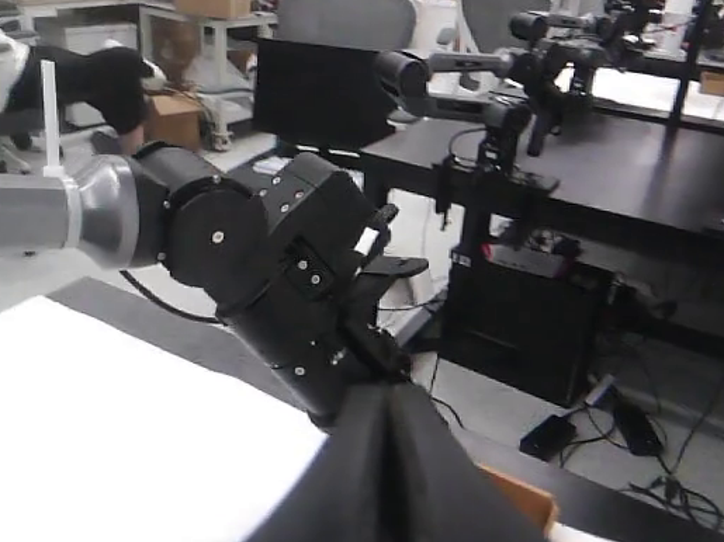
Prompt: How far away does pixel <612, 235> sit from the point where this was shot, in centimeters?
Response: 130.4 centimeters

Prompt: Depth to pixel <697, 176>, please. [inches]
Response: 59.5 inches

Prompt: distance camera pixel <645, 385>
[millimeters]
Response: 1954 millimeters

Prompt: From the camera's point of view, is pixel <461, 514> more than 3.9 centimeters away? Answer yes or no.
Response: Yes

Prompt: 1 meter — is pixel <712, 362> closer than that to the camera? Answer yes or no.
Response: No

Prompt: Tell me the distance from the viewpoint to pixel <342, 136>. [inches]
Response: 88.3 inches

